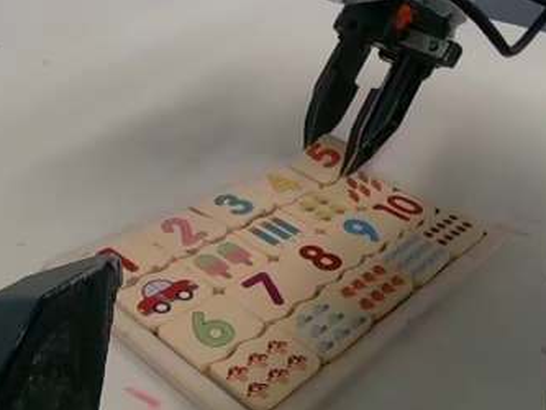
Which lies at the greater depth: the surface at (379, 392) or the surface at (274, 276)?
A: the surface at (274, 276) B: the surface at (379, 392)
A

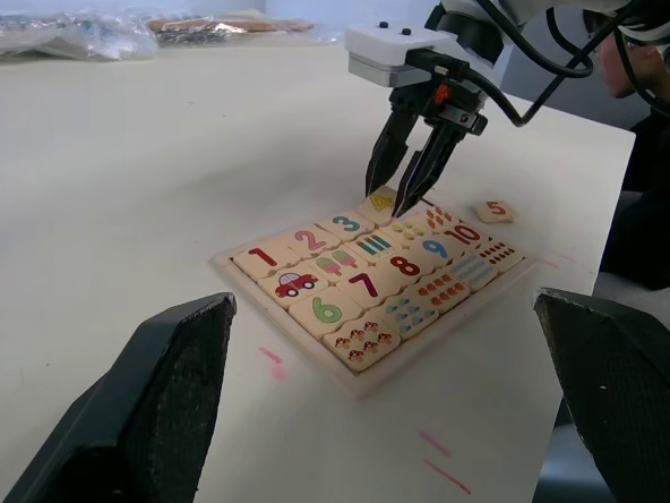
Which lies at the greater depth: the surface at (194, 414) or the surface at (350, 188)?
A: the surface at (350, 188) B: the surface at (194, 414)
A

